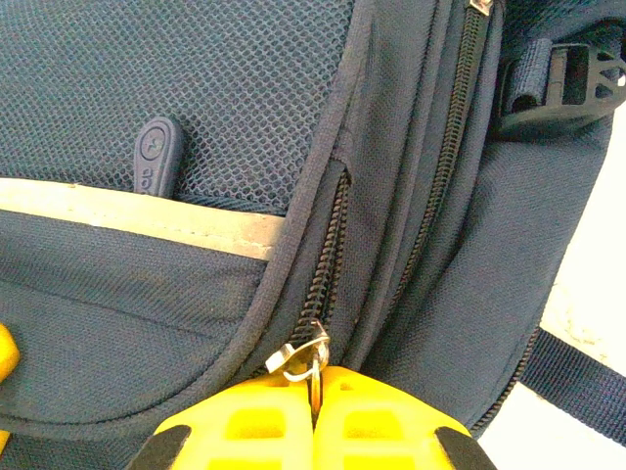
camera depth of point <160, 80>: 3.6 in
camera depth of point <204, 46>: 3.6 in
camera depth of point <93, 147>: 3.6 in
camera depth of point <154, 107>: 3.6 in
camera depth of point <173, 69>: 3.6 in
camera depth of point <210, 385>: 3.0 in
